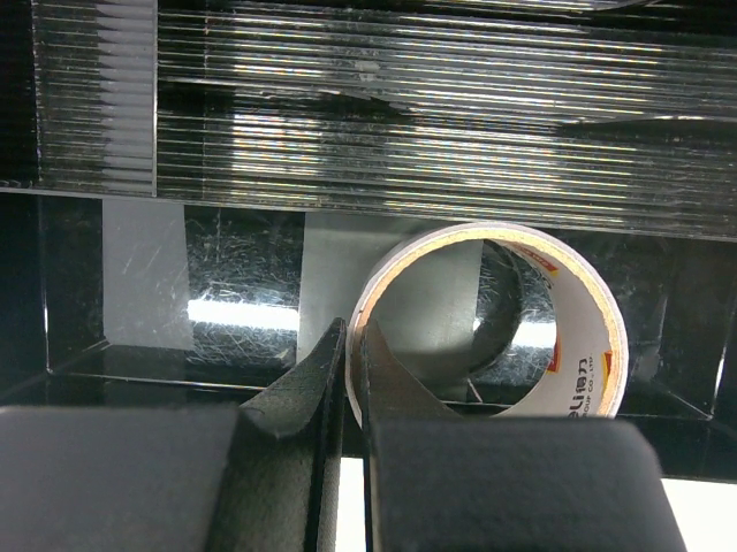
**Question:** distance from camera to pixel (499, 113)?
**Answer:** The photo places pixel (499, 113) at a depth of 18.5 centimetres.

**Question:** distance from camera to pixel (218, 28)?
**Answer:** Seen from the camera, pixel (218, 28) lies at a depth of 17.9 centimetres.

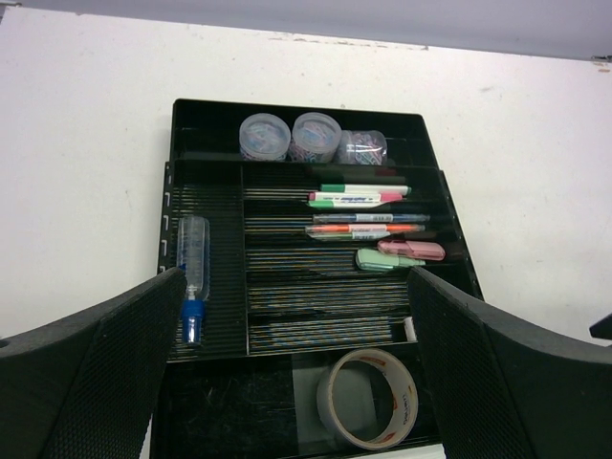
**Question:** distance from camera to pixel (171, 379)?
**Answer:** The photo places pixel (171, 379) at a depth of 33.8 centimetres.

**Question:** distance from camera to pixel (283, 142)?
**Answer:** Seen from the camera, pixel (283, 142) lies at a depth of 44.0 centimetres.

